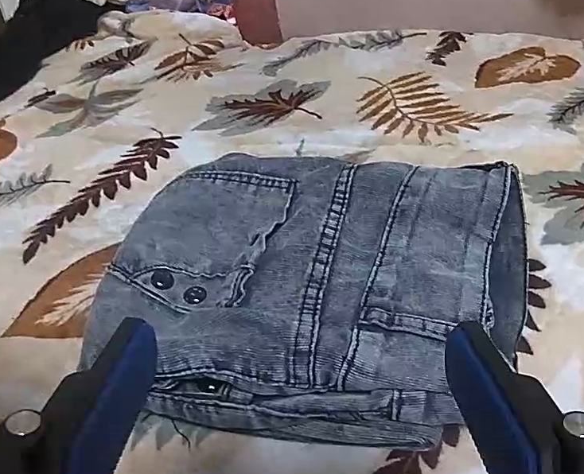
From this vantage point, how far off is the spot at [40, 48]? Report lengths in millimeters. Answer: 800 mm
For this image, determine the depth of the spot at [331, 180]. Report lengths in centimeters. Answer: 34.0 cm
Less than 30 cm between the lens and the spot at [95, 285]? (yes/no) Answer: no
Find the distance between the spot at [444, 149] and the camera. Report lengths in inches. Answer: 17.5 in
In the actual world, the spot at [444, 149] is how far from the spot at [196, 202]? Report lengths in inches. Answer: 9.6 in
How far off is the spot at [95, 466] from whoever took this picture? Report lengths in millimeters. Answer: 79 mm
